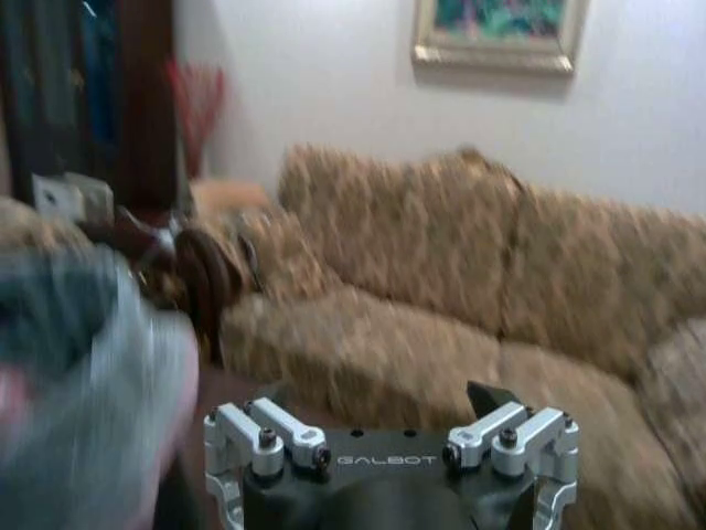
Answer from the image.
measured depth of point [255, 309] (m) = 1.53
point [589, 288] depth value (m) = 1.48
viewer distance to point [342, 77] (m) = 2.16
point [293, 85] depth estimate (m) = 2.30
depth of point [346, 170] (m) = 1.93
